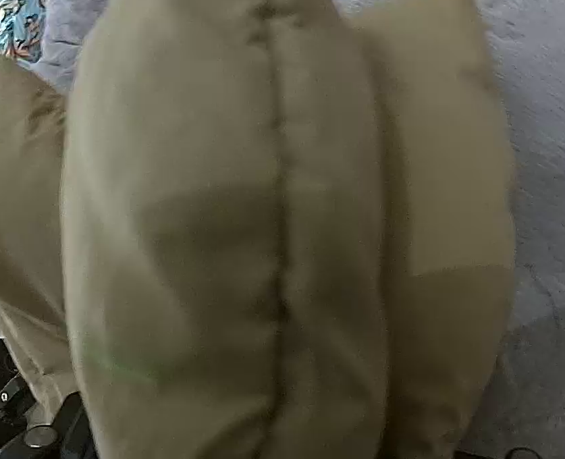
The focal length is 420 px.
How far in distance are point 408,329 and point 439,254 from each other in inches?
0.56

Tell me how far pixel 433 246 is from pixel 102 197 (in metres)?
0.056

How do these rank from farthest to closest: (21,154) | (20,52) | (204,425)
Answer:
1. (20,52)
2. (21,154)
3. (204,425)

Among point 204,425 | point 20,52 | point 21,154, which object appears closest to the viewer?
point 204,425

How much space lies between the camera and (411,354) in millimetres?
68

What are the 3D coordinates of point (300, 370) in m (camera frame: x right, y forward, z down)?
(0.003, 0.056, 0.020)

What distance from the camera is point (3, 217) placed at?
4.12 inches

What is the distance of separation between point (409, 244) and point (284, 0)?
46 mm

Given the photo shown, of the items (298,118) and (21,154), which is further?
(21,154)

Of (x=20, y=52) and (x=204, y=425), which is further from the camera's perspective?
(x=20, y=52)

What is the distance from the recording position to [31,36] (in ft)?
3.201

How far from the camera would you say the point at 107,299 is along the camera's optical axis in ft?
0.192

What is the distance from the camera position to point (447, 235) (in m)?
0.070

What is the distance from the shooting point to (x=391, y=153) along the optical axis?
2.95 inches

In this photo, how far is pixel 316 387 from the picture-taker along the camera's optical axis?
0.183 ft

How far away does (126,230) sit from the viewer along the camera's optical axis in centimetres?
5.7

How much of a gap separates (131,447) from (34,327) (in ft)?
0.277

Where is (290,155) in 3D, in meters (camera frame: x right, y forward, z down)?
(0.001, 0.056, -0.010)

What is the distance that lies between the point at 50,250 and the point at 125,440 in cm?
7.0

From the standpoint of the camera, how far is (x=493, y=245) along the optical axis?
69 millimetres

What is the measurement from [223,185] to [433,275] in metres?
0.039

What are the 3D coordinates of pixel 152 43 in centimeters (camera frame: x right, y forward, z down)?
(-2.0, 5.9, -3.0)
